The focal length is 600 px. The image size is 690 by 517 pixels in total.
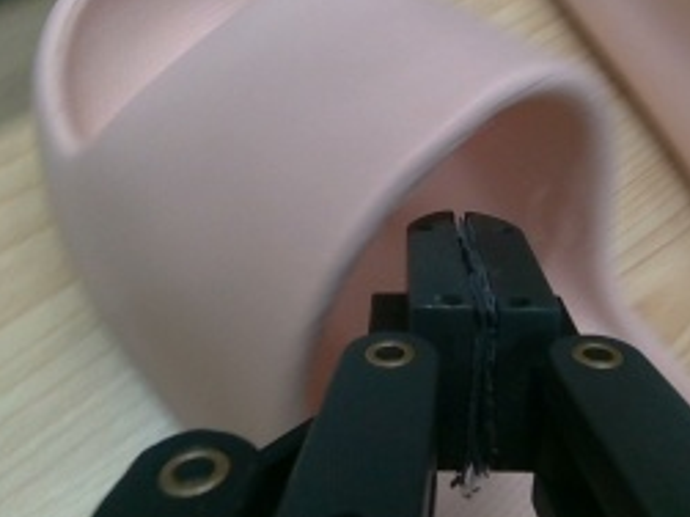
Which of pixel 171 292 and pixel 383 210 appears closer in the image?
pixel 383 210

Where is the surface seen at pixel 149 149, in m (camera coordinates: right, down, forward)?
(-0.036, -0.020, 0.117)

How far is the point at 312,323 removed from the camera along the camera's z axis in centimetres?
8.3

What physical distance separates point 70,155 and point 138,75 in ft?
0.13

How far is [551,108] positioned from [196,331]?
7.5 centimetres

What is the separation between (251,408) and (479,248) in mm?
45

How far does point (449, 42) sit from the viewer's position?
0.10 m

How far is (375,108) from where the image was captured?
9.4cm

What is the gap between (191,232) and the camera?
0.351 feet

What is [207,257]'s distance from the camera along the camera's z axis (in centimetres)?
10.4

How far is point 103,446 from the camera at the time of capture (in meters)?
0.15

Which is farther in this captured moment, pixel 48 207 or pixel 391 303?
pixel 48 207

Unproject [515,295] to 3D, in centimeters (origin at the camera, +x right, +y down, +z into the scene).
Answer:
(2.5, 0.5, 8.6)

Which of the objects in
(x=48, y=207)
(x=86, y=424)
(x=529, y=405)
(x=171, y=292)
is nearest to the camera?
(x=529, y=405)

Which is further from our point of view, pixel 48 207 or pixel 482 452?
pixel 48 207

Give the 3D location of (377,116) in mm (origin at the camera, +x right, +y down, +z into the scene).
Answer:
(5, -22, 93)

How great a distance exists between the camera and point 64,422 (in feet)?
0.49

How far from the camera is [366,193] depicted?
8.5 centimetres

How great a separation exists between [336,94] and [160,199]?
0.04m

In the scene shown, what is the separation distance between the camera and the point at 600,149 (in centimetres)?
10.9

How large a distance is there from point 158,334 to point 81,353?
51 mm

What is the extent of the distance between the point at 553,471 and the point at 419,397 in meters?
0.02

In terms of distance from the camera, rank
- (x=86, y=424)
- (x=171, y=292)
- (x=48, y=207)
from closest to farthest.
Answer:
(x=171, y=292)
(x=86, y=424)
(x=48, y=207)
